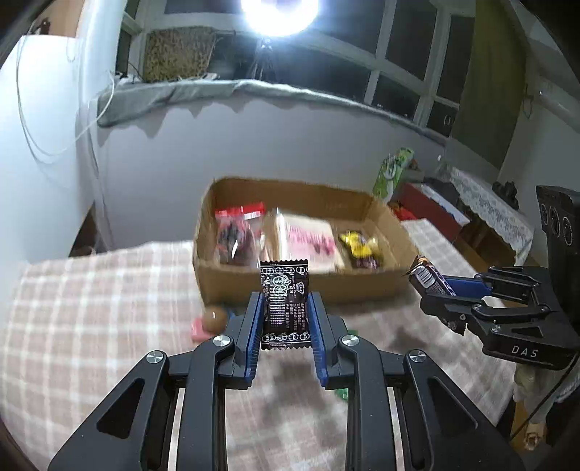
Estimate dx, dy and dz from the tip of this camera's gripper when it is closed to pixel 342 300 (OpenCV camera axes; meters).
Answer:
(0.065, 0.033, 0.112)

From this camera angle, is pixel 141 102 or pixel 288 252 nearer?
pixel 288 252

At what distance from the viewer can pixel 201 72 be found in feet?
2.818

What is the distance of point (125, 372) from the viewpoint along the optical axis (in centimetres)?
13.7

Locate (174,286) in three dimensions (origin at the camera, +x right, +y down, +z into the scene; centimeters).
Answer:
(-12.4, 5.0, 22.4)

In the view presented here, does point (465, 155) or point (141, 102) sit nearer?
point (141, 102)

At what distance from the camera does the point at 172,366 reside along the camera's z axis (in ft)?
0.211

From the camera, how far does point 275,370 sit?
6.97 inches

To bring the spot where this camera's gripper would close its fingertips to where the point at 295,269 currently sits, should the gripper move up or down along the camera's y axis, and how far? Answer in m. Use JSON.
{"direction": "up", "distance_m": 0.019}

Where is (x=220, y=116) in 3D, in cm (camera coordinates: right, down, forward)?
(-18.1, -34.9, 53.5)

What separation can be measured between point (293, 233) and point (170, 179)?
523 mm

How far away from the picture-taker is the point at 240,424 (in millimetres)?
132

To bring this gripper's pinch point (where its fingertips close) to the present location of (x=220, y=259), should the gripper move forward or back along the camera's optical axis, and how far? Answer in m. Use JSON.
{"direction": "forward", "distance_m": 0.068}

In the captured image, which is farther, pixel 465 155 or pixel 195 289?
pixel 465 155

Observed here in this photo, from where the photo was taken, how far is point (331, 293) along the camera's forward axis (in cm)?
22.4

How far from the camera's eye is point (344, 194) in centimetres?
34.3

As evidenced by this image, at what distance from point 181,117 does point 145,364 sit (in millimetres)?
623

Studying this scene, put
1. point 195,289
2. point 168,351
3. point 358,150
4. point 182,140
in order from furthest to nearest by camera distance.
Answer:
point 358,150, point 182,140, point 195,289, point 168,351

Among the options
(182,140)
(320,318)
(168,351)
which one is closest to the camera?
(320,318)

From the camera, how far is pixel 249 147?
2.062 feet

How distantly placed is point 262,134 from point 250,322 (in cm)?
63.8

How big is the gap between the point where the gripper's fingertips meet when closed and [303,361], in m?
0.099

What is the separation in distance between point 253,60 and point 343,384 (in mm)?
1403

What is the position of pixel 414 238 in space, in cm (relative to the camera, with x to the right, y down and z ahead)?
(25.2, -0.6, 38.6)

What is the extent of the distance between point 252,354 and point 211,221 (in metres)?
0.230

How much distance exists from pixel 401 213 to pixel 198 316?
2.812 feet

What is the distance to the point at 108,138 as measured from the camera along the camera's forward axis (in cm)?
42.9
